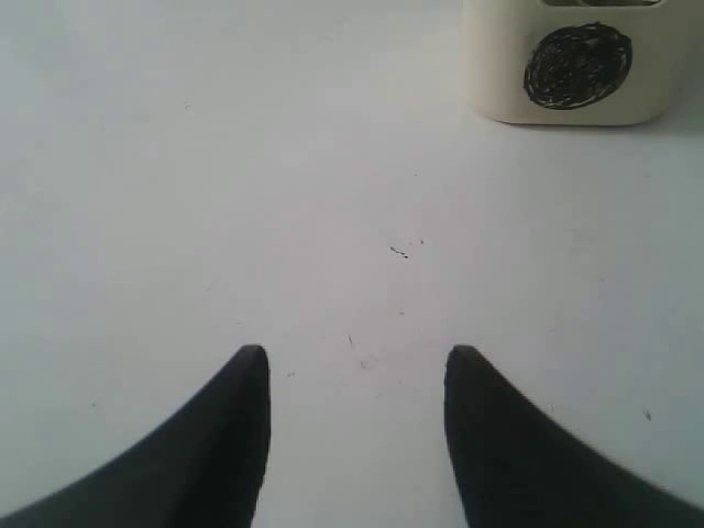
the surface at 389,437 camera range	246 millimetres
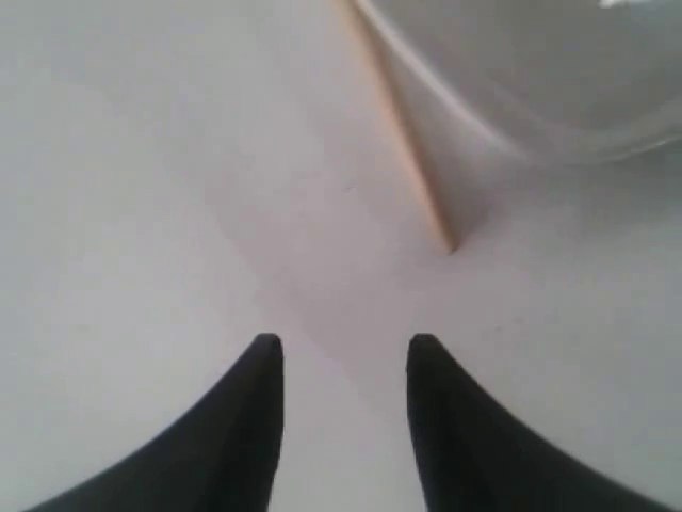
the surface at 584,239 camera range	148 millimetres
